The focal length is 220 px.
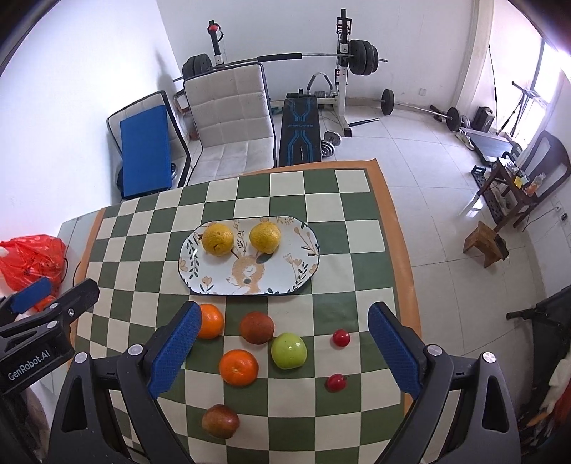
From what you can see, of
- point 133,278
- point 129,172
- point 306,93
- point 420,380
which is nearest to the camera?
point 420,380

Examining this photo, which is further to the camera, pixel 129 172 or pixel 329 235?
pixel 129 172

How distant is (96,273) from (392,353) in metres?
0.69

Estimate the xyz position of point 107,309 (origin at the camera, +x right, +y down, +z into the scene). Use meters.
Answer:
(-0.442, 0.170, 0.400)

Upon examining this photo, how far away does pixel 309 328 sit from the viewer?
360 millimetres

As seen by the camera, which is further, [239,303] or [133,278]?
[133,278]

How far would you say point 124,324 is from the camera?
382 millimetres

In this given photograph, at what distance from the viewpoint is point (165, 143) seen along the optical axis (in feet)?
2.88

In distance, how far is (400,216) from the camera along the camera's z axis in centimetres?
127.3

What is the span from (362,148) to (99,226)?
1.79 metres

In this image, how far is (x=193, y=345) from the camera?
359mm

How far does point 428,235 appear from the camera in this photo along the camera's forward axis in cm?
119.2

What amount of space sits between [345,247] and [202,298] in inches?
11.75

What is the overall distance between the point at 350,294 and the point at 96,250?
699 millimetres

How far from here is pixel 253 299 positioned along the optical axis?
1.290 feet

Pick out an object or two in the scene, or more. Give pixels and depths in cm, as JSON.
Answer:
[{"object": "reddish apple", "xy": [220, 421], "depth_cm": 24.7}, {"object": "oval floral plate", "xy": [300, 271], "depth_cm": 39.8}, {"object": "dark red-orange fruit", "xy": [257, 327], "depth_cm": 32.4}]

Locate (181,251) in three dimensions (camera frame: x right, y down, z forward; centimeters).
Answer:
(-21.0, 1.9, 42.1)

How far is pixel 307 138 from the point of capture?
4.753ft
